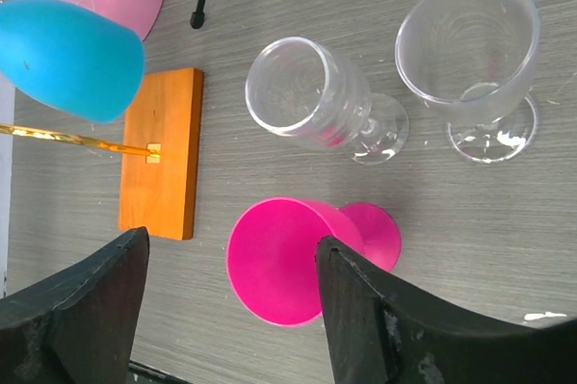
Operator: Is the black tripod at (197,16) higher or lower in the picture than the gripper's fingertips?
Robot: higher
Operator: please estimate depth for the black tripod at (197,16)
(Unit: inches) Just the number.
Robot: 20.3
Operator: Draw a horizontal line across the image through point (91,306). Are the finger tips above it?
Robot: yes
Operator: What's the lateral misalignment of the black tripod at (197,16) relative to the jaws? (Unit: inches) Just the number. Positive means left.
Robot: 1.9
